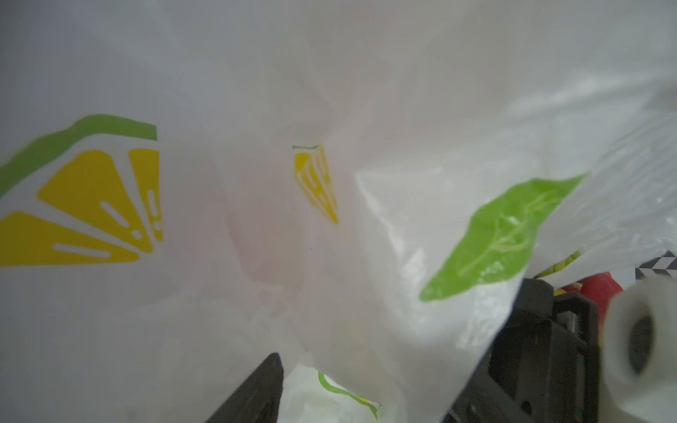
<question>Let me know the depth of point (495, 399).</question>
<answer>approx. 64 mm</answer>
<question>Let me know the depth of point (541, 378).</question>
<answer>approx. 113 mm</answer>
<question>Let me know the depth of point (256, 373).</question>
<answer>approx. 79 mm</answer>
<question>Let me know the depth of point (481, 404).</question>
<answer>approx. 66 mm</answer>
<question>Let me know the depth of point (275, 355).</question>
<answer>approx. 88 mm</answer>
